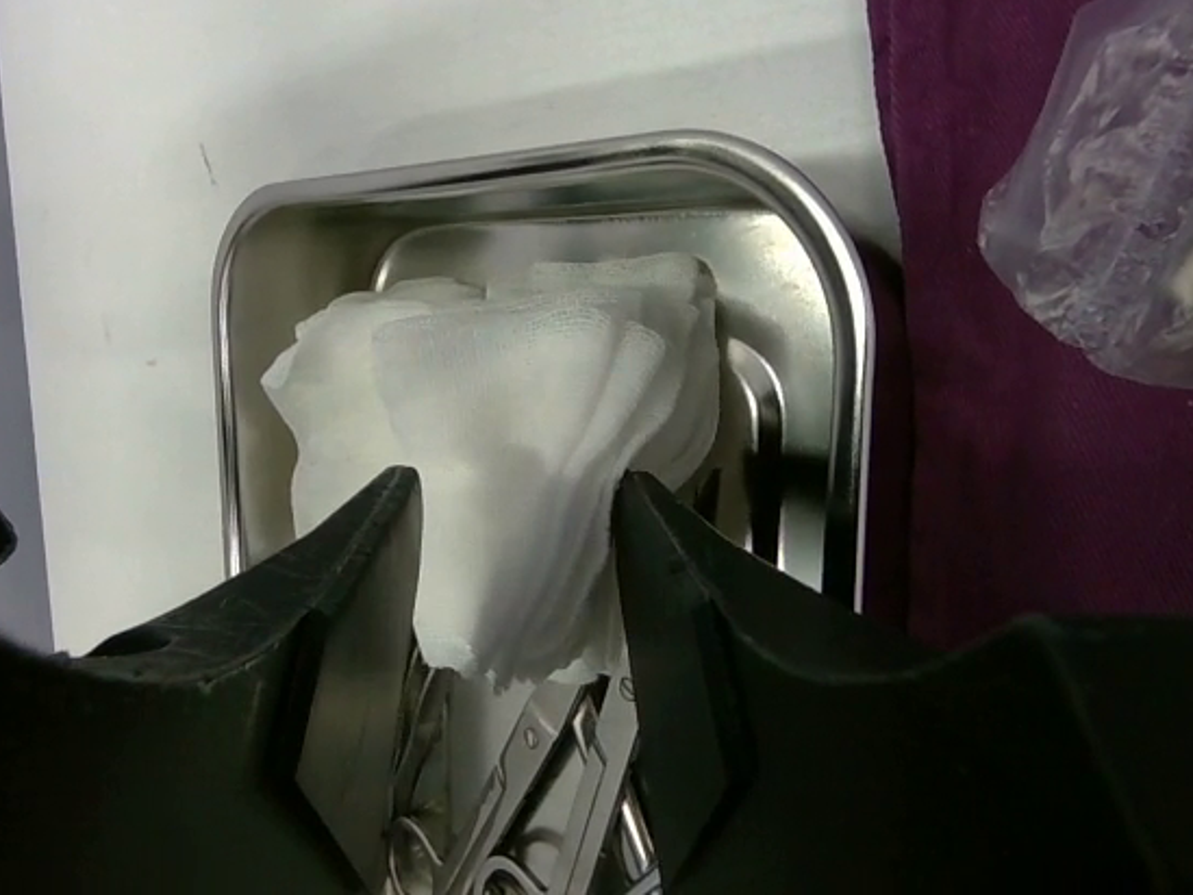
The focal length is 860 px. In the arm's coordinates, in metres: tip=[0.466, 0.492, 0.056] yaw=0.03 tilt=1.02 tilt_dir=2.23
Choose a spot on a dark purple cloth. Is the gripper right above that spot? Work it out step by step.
Dark purple cloth: at (1068, 481)
Where the gripper would land: (502, 478)
Gap right in the image: about 0.077 m
Gap up in the image: about 0.006 m
Image right, in the arm's axes = (cos(yaw), sin(yaw)) = (cos(0.03), sin(0.03)) = (1.000, 0.030)
Image up, in the arm's axes = (-sin(yaw), cos(yaw)) = (-0.030, 1.000)
Move = gap right * image right + gap up * image up = 0.077 * (1.000, 0.030) + 0.006 * (-0.030, 1.000) = (0.077, 0.008) m
Target = tip + move = (0.466, 0.492) + (0.077, 0.008) = (0.543, 0.500) m
Length of the move = sqrt(0.077^2 + 0.008^2) = 0.077 m
Lined up (within 0.02 m)? 0.077 >= 0.02, so no
